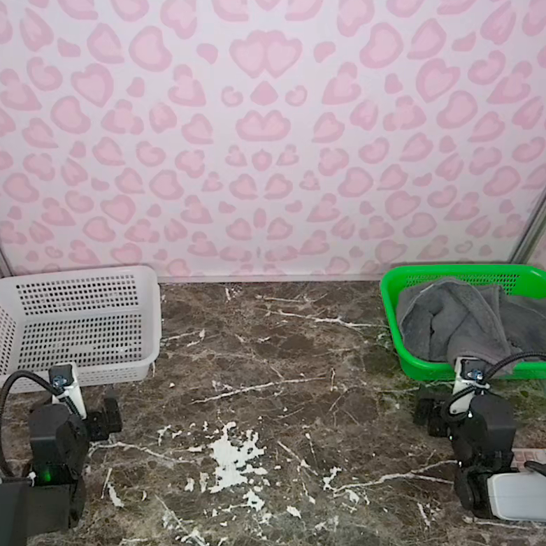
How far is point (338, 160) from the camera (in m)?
1.04
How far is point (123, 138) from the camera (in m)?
0.99
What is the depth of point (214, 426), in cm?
98.9
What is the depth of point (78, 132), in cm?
98.9
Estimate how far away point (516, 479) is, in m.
0.64
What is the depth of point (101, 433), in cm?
85.3
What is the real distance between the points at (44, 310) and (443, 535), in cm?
89.2
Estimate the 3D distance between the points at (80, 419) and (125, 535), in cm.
21.0
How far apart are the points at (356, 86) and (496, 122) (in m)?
0.28
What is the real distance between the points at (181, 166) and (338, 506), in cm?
70.3
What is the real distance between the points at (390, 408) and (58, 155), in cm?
81.4
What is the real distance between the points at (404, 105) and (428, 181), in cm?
18.3
